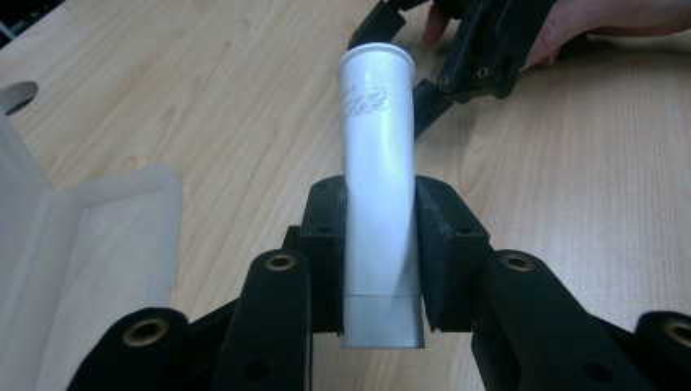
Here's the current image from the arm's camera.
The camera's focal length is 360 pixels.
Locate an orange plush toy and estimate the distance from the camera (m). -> not in view
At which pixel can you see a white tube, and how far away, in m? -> (377, 188), 0.10 meters
